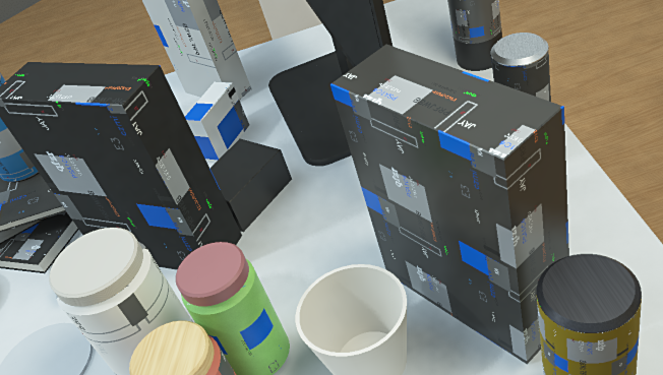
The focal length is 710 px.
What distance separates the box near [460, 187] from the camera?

approx. 47.8 cm

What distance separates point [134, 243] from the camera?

approx. 58.7 cm

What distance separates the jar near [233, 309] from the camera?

approx. 55.1 cm

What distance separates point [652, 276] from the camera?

approx. 59.4 cm

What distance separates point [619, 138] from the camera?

approx. 167.6 cm

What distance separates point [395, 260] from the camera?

approx. 63.7 cm

